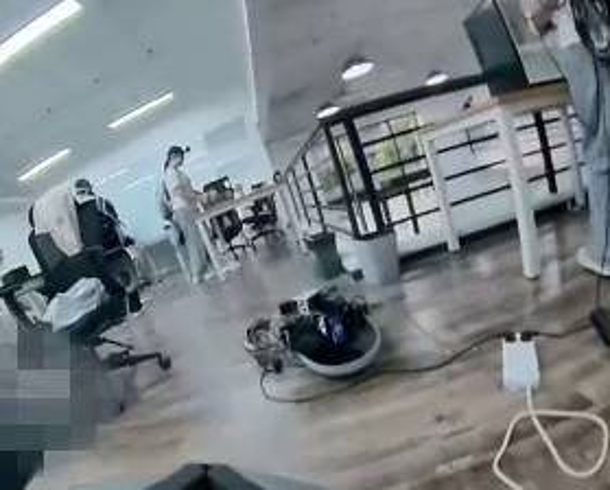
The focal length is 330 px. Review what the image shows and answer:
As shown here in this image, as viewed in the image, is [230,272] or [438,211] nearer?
[438,211]

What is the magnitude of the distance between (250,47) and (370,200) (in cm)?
232.3

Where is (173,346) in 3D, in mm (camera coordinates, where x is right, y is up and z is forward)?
(-811, -640, 1888)

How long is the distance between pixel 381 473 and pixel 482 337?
0.663m

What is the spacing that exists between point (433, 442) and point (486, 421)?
0.492ft

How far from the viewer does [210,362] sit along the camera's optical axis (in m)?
1.534

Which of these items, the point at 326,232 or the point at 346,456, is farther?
the point at 326,232

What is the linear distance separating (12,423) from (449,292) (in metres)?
1.711

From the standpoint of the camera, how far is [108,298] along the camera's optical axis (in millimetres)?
1440

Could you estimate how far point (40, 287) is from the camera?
1568 mm

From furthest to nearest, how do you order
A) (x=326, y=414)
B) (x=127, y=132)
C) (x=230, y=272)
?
(x=127, y=132) → (x=230, y=272) → (x=326, y=414)

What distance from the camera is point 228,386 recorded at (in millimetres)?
1256

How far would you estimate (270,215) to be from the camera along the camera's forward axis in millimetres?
5497

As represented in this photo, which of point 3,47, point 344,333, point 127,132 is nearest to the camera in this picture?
point 344,333

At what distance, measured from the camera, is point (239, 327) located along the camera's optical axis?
195.0 centimetres

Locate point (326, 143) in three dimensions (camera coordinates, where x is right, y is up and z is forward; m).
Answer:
(0.159, 0.678, 2.254)

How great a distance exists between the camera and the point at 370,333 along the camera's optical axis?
123.1 cm

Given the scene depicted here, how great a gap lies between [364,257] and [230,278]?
1.858 m

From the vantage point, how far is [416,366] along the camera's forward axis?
1086 millimetres

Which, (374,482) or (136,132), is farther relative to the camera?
(136,132)

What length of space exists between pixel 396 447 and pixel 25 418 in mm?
852

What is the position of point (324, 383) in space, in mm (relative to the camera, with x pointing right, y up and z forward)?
(85, -484, 1119)

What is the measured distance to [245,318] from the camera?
2.072 metres
